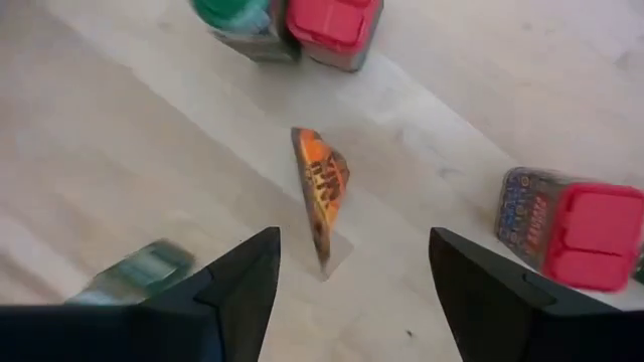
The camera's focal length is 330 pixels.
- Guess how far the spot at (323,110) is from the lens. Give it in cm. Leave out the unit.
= 27.1
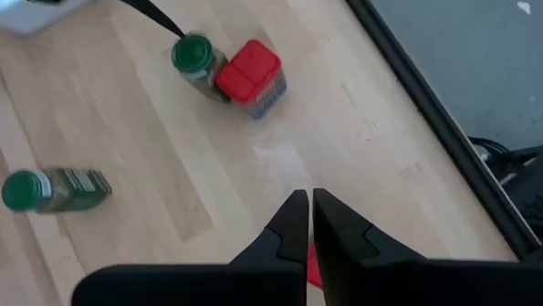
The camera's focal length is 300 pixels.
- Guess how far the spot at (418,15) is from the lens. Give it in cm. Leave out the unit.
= 120.3
